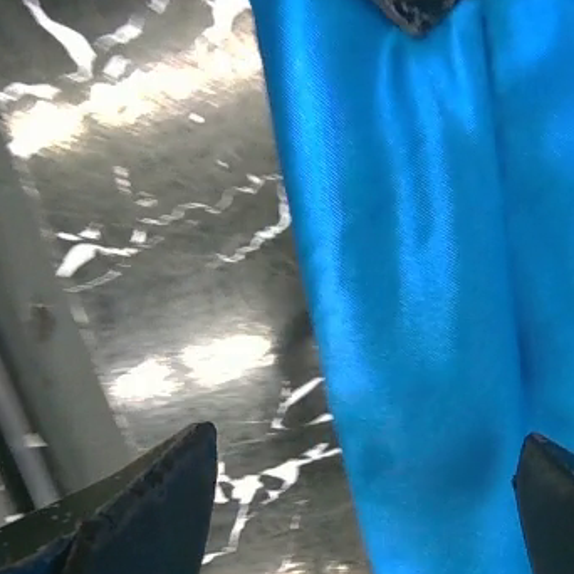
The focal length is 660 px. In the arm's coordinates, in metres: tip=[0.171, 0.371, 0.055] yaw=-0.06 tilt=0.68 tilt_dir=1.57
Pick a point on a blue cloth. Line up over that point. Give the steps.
Blue cloth: pixel (573, 232)
Where the gripper would land: (363, 419)
Offset right in the image: about 0.055 m
Offset up in the image: about 0.047 m
Image right, in the arm's axes = (cos(yaw), sin(yaw)) = (cos(-0.06), sin(-0.06)) = (0.998, -0.060)
Image up, in the arm's axes = (-sin(yaw), cos(yaw)) = (0.060, 0.998)
Move = offset right * image right + offset up * image up = 0.055 * (0.998, -0.060) + 0.047 * (0.060, 0.998) = (0.058, 0.044) m
Goal = tip + move = (0.171, 0.371) + (0.058, 0.044) = (0.229, 0.415) m
Length of the move = sqrt(0.058^2 + 0.044^2) = 0.073 m
Lined up before the move (within 0.02 m)? 0.073 >= 0.02, so no
